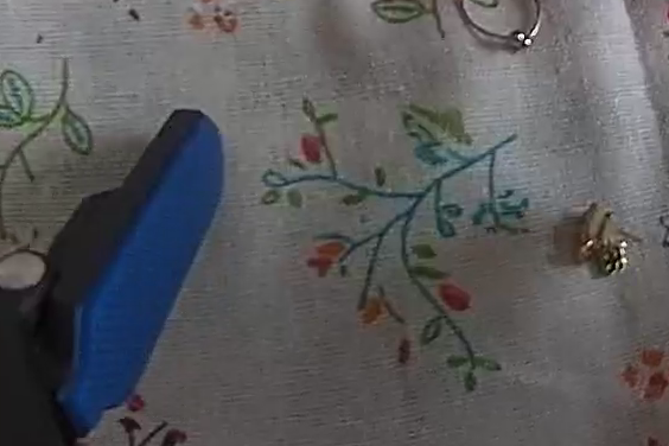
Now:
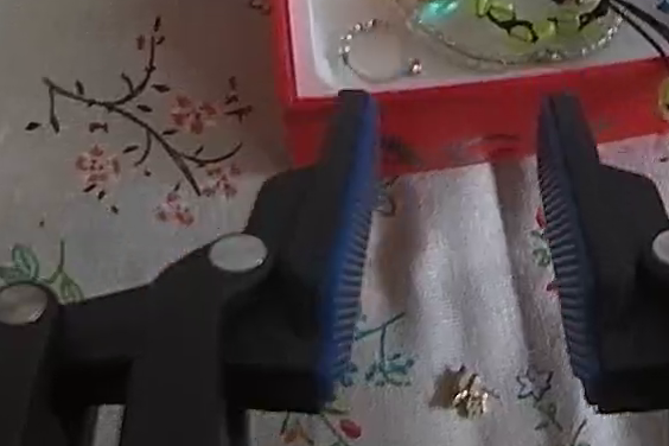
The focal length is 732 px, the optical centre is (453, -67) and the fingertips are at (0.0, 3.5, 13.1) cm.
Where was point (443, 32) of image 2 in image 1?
out of view
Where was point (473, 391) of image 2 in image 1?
[608, 238]
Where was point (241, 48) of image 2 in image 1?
out of view
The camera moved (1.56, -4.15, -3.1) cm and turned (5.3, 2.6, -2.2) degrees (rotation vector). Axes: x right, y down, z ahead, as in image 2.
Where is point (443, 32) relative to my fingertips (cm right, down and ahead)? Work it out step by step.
Same point in image 1: out of view, so can't triangulate
Depth by eye ≈ 16.0 cm
Right of the camera = (x - centre x) · depth / focal length = (443 - 453) · 16.0 / 732 = -0.2 cm
Down from the camera = (y - centre y) · depth / focal length = (32 - (-67)) · 16.0 / 732 = 2.2 cm
Offset = (right, down, depth) - fingertips = (-0.2, 2.2, 16.0) - (0.0, 3.5, 13.1) = (-0.2, -1.3, 2.9) cm
Would the fingertips close on that exact spot? no
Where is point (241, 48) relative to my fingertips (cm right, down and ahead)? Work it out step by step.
Same point in image 1: out of view, so can't triangulate
Depth by eye ≈ 18.8 cm
Right of the camera ≈ -5.6 cm
Down from the camera ≈ 3.0 cm
Offset = (right, down, depth) - fingertips = (-5.6, 3.0, 18.8) - (0.0, 3.5, 13.1) = (-5.6, -0.5, 5.7) cm
Would the fingertips close on that exact spot? no
